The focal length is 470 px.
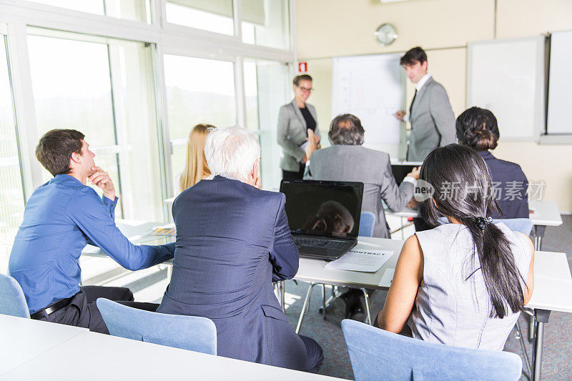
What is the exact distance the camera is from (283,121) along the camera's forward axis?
5312 millimetres

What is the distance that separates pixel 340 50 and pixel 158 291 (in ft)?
14.1

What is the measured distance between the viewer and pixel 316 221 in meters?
2.48

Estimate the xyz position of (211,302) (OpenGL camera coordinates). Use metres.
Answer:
(-0.24, -0.36, -1.52)

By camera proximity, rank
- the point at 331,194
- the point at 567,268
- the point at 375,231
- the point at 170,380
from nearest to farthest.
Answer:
the point at 170,380 < the point at 567,268 < the point at 331,194 < the point at 375,231

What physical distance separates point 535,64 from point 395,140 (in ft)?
5.96

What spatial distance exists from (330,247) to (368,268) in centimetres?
28

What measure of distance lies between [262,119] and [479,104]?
272 centimetres

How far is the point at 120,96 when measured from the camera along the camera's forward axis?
3.92m

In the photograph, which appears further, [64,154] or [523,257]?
[64,154]

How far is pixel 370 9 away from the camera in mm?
6270

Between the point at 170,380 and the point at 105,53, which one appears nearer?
the point at 170,380

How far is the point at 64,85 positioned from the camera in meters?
3.41

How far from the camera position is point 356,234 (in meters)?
2.43

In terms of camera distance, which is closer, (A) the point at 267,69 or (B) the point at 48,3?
(B) the point at 48,3

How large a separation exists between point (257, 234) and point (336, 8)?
563cm

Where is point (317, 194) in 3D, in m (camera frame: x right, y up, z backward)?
(0.16, -0.02, -2.48)

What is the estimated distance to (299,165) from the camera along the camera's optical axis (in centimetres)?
548

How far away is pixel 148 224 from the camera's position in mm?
3068

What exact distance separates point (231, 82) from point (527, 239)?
4.33 meters

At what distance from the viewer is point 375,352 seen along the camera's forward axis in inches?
48.0

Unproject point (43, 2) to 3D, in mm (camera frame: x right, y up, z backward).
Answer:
(-1602, 1245, -3119)

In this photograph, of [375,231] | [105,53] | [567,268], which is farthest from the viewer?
[105,53]
